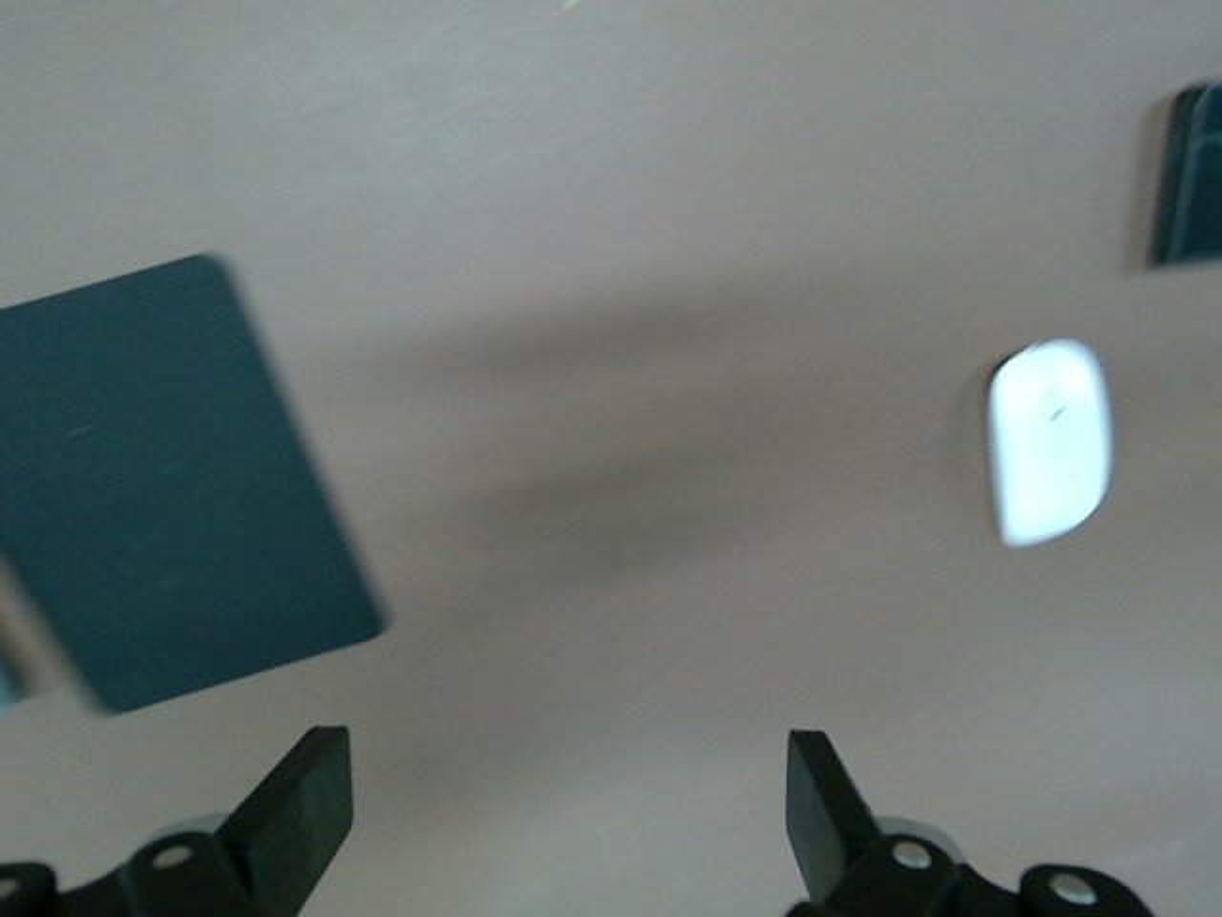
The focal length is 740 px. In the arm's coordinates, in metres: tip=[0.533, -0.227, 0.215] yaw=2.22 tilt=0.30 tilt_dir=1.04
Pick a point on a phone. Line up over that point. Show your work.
Phone: at (1188, 172)
Going straight down, the gripper lands at: (543, 429)
Offset right in the image ≈ 0.320 m
Offset up in the image ≈ 0.119 m
Image right, in the arm's axes = (cos(yaw), sin(yaw)) = (cos(2.22), sin(2.22)) = (-0.605, 0.797)
Image up, in the arm's axes = (-sin(yaw), cos(yaw)) = (-0.797, -0.605)
Move = offset right × image right + offset up × image up = 0.320 × (-0.605, 0.797) + 0.119 × (-0.797, -0.605) = (-0.288, 0.183) m
Goal = tip + move = (0.533, -0.227) + (-0.288, 0.183) = (0.245, -0.044) m
Distance to move = √((-0.288)² + 0.183²) = 0.341 m
Lined up already (within 0.02 m)? 0.341 ≥ 0.02, so no
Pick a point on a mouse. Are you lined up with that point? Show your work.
Mouse: at (1051, 440)
Going straight down, the gripper lands at: (543, 429)
Offset right in the image ≈ 0.273 m
Offset up in the image ≈ -0.015 m
Image right, in the arm's axes = (cos(yaw), sin(yaw)) = (cos(2.22), sin(2.22)) = (-0.605, 0.797)
Image up, in the arm's axes = (-sin(yaw), cos(yaw)) = (-0.797, -0.605)
Move = offset right × image right + offset up × image up = 0.273 × (-0.605, 0.797) + (-0.015) × (-0.797, -0.605) = (-0.153, 0.227) m
Goal = tip + move = (0.533, -0.227) + (-0.153, 0.227) = (0.380, 0.000) m
Distance to move = √((-0.153)² + 0.227²) = 0.274 m
Lined up (within 0.02 m)? 0.274 ≥ 0.02, so no
